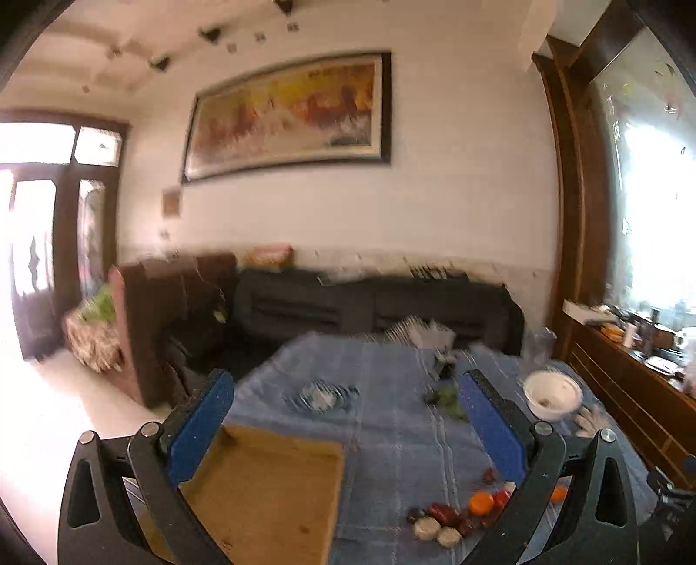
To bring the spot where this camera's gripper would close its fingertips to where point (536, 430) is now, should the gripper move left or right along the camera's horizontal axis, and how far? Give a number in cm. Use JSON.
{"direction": "right", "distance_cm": 5.9}

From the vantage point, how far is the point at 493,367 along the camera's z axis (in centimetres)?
64.5

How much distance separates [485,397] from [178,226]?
2.673 meters

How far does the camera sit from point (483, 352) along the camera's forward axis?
0.741 meters

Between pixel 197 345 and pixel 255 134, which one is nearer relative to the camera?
pixel 197 345

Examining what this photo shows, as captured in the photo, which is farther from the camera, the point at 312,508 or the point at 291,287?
the point at 291,287

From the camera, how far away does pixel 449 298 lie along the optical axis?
1397 millimetres

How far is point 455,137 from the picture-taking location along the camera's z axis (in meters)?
1.406

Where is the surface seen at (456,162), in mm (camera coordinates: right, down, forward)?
(686, -815, 1439)

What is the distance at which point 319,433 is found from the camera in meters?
0.403

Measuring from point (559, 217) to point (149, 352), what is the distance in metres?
2.483

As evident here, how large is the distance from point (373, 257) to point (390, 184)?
479 millimetres

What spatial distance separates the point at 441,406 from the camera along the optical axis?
0.500 meters

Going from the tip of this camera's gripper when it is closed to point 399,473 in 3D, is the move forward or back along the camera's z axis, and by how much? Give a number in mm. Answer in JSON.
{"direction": "forward", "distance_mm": 199}

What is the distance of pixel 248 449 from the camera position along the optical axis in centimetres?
35.0

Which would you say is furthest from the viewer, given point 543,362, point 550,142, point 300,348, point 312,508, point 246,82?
point 246,82

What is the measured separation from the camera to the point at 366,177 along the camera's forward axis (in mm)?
1604

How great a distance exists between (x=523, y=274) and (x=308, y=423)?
62.91 inches

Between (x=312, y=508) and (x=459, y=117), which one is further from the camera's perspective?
(x=459, y=117)

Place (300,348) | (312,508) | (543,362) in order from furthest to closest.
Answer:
(300,348) → (543,362) → (312,508)

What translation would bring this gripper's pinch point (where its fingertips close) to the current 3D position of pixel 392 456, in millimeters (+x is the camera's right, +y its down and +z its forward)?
(71, 224, 231)

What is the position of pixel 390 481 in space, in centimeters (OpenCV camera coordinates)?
(6.3, 27.4, 31.5)

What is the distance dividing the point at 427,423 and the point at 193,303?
155.4 cm

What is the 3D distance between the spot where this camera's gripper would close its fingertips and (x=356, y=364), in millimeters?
574

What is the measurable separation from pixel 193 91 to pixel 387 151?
2.192 metres

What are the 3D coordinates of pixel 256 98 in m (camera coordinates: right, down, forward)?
(-0.733, -1.576, 1.667)

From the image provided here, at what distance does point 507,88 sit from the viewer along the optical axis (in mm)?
1218
